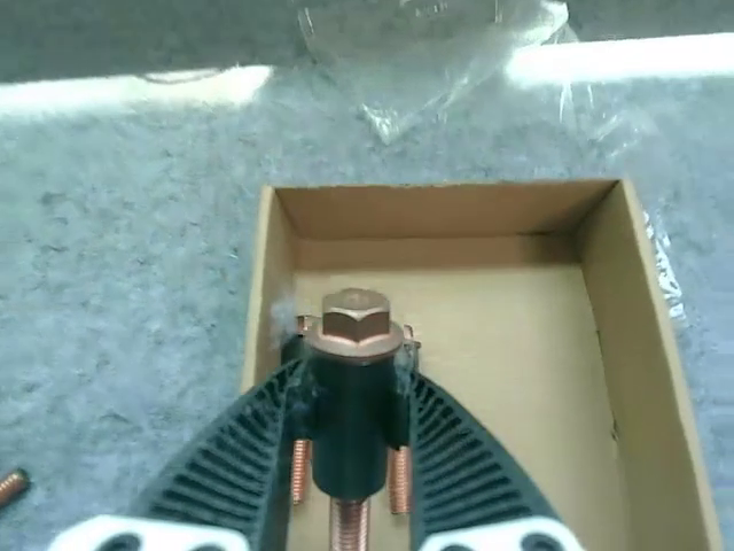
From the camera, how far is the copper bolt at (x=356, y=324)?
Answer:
4.2 inches.
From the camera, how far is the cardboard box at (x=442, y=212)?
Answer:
9.2 inches.
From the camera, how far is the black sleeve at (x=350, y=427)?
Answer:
4.4 inches.
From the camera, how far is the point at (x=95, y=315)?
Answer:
9.5 inches.
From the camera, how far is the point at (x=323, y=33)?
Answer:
12.2 inches.
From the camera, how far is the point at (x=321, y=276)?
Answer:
9.7 inches.
